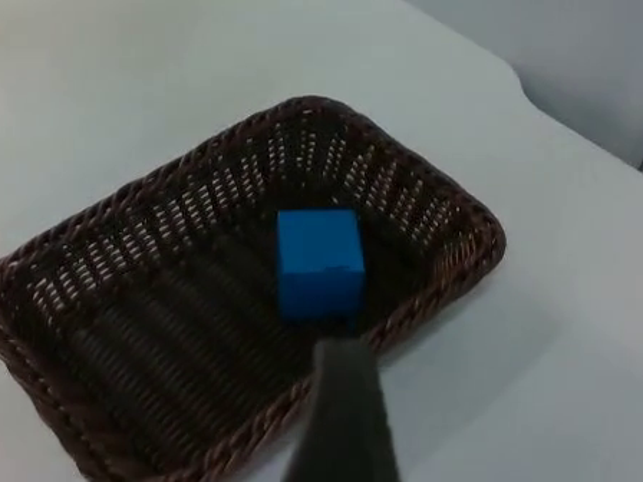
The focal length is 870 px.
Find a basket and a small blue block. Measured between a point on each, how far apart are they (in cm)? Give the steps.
Basket: at (134, 320), depth: about 57.2 cm
Small blue block: at (322, 263), depth: about 53.4 cm
Difference in the image plane: about 12.6 cm
Depth difference = 57.2 - 53.4 = 3.8 cm
Total distance = sqrt(difference in the image plane^2 + depth difference^2) = sqrt(12.6^2 + 3.8^2) = 13.2 cm
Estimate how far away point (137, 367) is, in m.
0.548
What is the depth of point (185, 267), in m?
0.603
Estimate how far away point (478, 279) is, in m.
0.531
